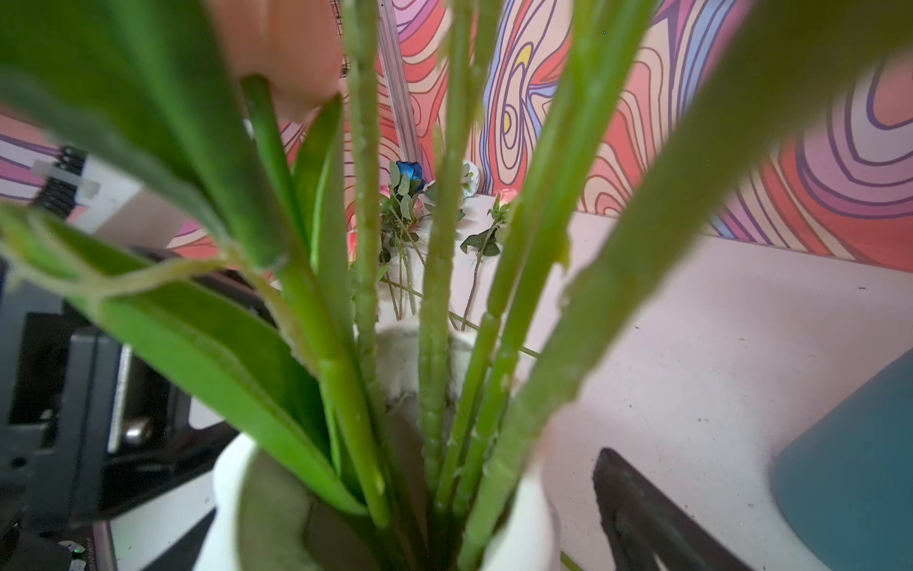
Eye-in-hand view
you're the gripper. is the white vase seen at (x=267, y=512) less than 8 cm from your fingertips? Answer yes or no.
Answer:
Yes
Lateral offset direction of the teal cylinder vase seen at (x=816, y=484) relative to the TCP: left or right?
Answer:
right
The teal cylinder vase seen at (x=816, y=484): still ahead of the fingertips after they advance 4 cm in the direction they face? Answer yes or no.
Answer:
Yes
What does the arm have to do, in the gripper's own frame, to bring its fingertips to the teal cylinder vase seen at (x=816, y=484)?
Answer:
Right by 23.2 cm, down by 10.3 cm, forward by 6.5 cm
